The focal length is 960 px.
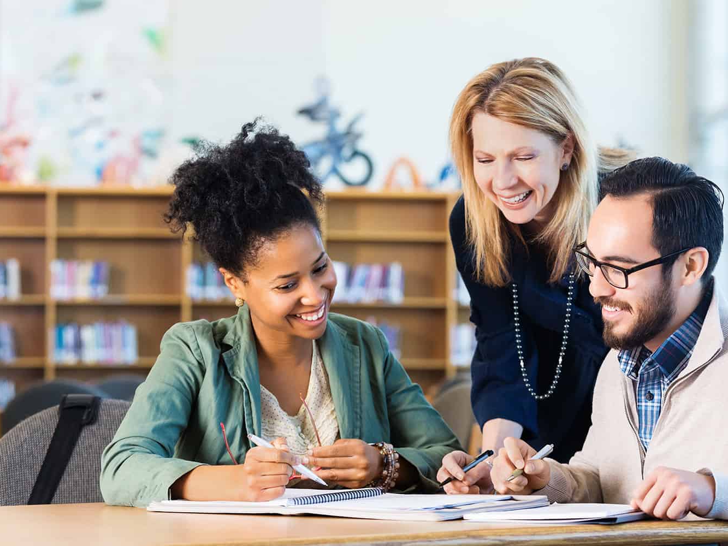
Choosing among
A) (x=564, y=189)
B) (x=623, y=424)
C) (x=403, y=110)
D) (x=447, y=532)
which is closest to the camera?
(x=447, y=532)

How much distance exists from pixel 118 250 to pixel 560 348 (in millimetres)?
5186

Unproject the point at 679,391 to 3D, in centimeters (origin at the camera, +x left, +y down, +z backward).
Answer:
(-49, 18, -148)

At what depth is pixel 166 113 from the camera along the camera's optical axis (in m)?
7.75

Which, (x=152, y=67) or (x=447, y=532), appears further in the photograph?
(x=152, y=67)

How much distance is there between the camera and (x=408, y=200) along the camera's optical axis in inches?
268

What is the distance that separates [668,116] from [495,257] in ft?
21.2

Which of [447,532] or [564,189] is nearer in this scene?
[447,532]

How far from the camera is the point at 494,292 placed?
2.23 m

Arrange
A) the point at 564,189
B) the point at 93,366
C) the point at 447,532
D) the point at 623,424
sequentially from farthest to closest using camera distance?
1. the point at 93,366
2. the point at 564,189
3. the point at 623,424
4. the point at 447,532

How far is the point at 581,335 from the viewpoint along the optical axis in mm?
2149

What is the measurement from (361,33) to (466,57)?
90 centimetres

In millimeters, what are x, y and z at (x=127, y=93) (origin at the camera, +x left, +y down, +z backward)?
(1893, -1436, -7746)

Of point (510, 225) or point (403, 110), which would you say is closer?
point (510, 225)

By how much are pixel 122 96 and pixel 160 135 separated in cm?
44

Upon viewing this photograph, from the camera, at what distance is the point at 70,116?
764cm

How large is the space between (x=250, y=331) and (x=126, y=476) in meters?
0.41

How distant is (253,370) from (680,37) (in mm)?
7289

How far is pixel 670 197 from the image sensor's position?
1.49m

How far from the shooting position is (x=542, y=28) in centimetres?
806

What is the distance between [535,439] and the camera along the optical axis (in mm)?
2239

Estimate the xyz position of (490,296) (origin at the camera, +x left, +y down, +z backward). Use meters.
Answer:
(-0.30, 0.06, -2.25)

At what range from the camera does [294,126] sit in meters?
7.66
